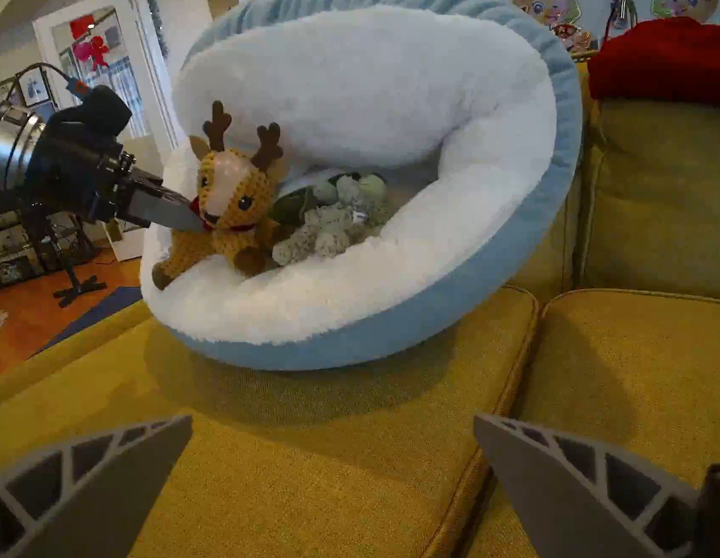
depth at the reindeer located at (x=235, y=204): 37 cm.
the grey toy located at (x=325, y=235) camera distance: 36 cm.
sensor-to-spot at (x=5, y=189) distance: 30 cm.
Euclidean the reindeer located at (x=235, y=204)–the grey toy located at (x=325, y=235): 9 cm.
